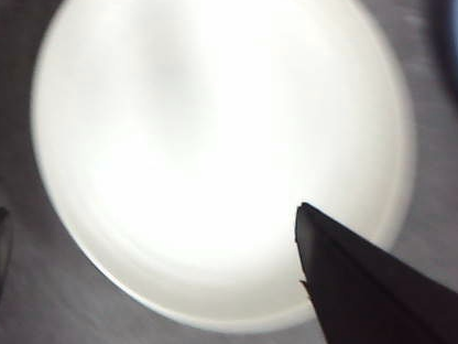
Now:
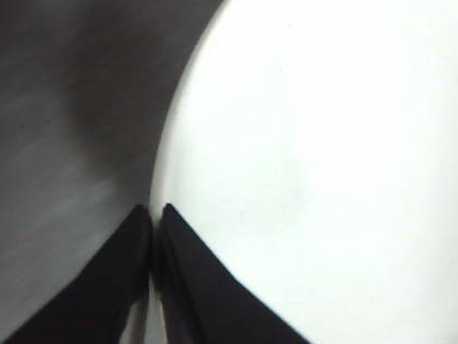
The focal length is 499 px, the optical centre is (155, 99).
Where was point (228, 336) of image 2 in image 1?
on the gripper
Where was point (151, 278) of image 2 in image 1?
on the gripper
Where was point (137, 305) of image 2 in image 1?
on the gripper
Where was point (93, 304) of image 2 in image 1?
on the gripper
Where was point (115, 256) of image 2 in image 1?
on the gripper
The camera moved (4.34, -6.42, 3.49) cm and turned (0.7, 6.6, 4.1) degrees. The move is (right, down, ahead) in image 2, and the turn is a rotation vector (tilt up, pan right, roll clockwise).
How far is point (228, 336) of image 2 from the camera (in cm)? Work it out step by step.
Same point in image 1: it moves with the camera, so can't triangulate
Depth ≈ 7.1 cm
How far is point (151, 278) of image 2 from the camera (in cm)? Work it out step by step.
Same point in image 1: it moves with the camera, so can't triangulate
Depth ≈ 11.0 cm
